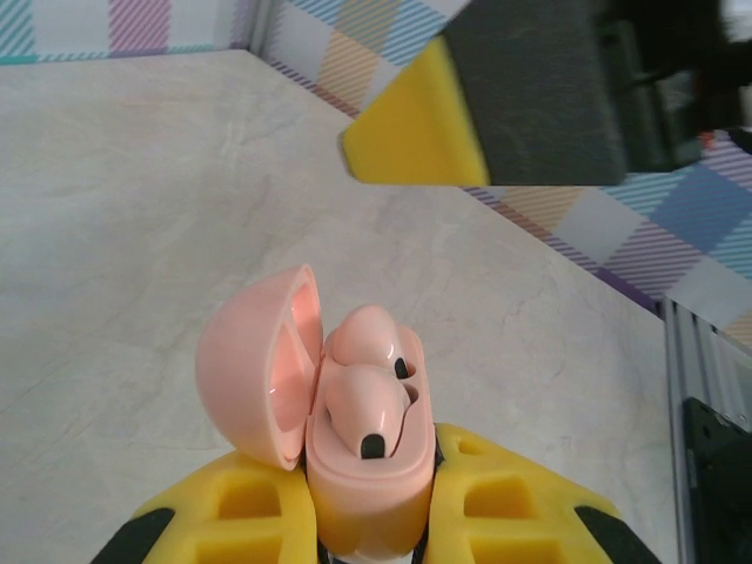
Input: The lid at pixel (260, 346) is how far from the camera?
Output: About 0.065 metres
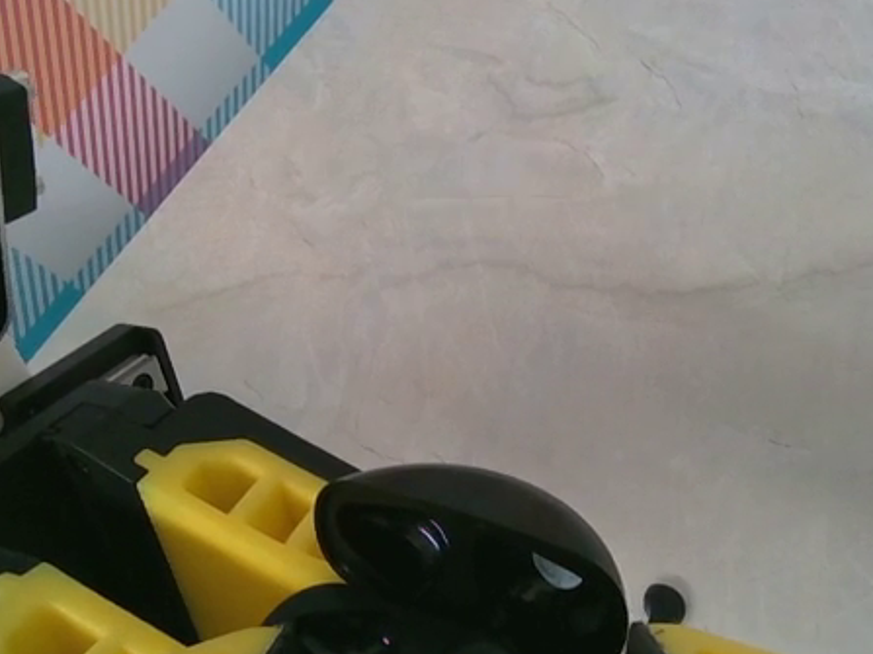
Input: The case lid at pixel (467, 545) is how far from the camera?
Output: About 0.103 metres
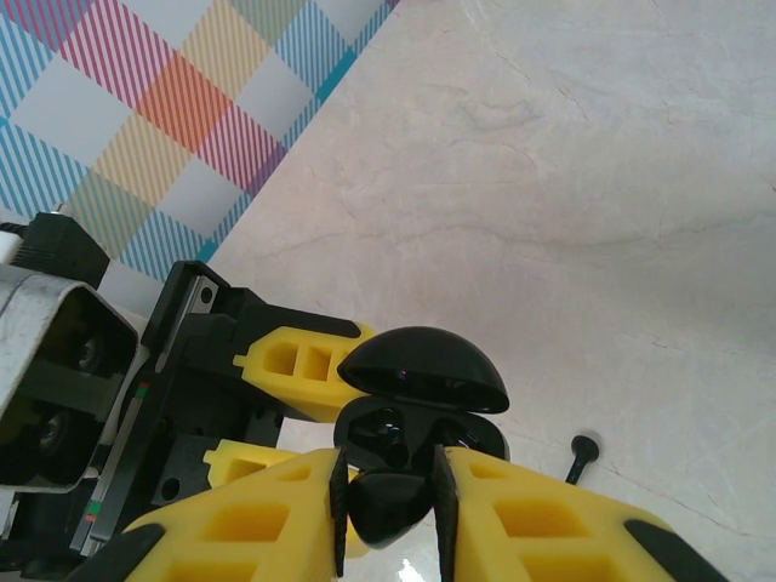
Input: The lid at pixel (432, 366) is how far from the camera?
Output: About 0.120 metres
